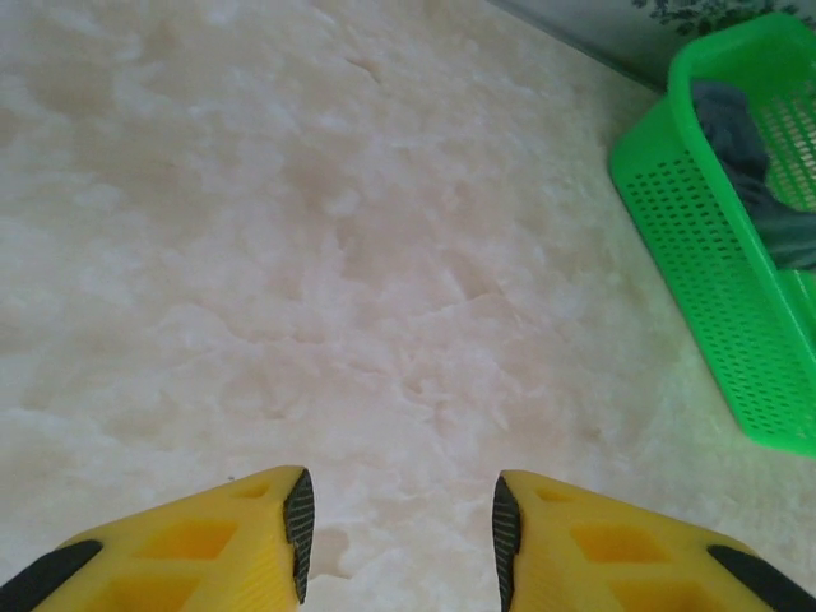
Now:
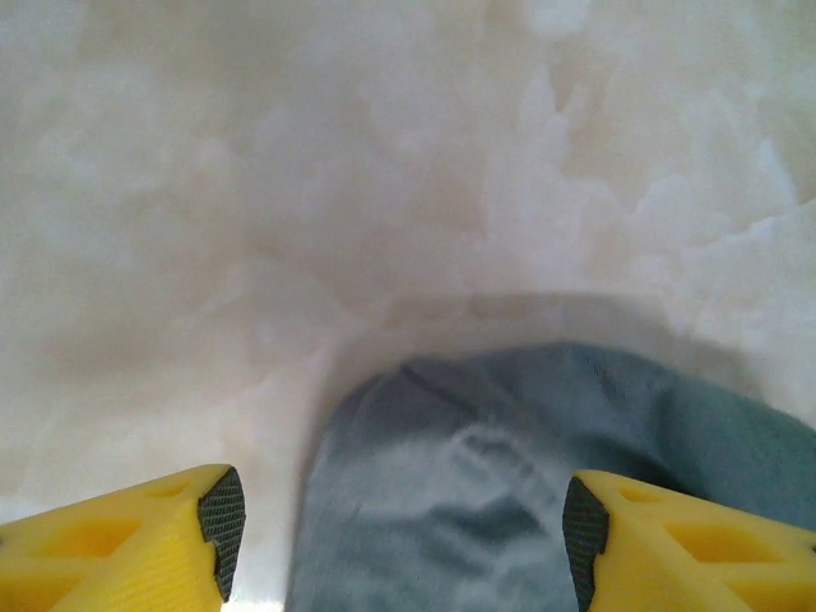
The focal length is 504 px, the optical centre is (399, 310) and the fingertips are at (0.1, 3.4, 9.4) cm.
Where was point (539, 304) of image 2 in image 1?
[331, 338]
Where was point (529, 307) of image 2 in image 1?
[325, 338]
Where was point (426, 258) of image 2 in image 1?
[272, 310]
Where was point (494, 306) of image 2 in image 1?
[307, 337]
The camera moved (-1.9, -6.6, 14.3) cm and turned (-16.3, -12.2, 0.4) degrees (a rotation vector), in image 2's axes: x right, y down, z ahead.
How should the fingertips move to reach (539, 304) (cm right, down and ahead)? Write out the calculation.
In image 1: (331, 338)
Lens distortion: small
Without the rotation = (331, 338) rotated by (16.3, 12.2, -0.4) degrees = (439, 192)
Disparity in y = 192 - 304 = -112 px
Pixels from centre = 192 - 310 = -118 px
Depth = (focal length * move down - pixels from centre * move ahead) / disparity = (504 * (-6.6) - (-118) * 14.3) / (-112) = (-3326.4 - (-1687.4)) / (-112) = -1639 / (-112) = 14.6 cm
Right of the camera = (x - centre x) * depth / focal length = (539 - 399) * 14.6 / 504 = 4.1 cm
Down from the camera = (y - centre y) * depth / focal length = (304 - 310) * 14.6 / 504 = -0.2 cm
Offset = (right, down, depth) - fingertips = (4.1, -0.2, 14.6) - (0.1, 3.4, 9.4) = (4.0, -3.6, 5.2) cm
Between the fingers? no
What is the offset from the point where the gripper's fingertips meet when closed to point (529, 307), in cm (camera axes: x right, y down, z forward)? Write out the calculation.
In image 1: (325, 338)
Lens distortion: small
Without the rotation = (325, 338) rotated by (16.3, 12.2, -0.4) degrees = (433, 192)
Disparity in y = 192 - 307 = -115 px
Pixels from centre = 192 - 310 = -118 px
Depth = (focal length * move down - pixels from centre * move ahead) / disparity = (504 * (-6.6) - (-118) * 14.3) / (-115) = (-3326.4 - (-1687.4)) / (-115) = -1639 / (-115) = 14.3 cm
Right of the camera = (x - centre x) * depth / focal length = (529 - 399) * 14.3 / 504 = 3.7 cm
Down from the camera = (y - centre y) * depth / focal length = (307 - 310) * 14.3 / 504 = -0.1 cm
Offset = (right, down, depth) - fingertips = (3.7, -0.1, 14.3) - (0.1, 3.4, 9.4) = (3.6, -3.5, 4.9) cm
Between the fingers? no
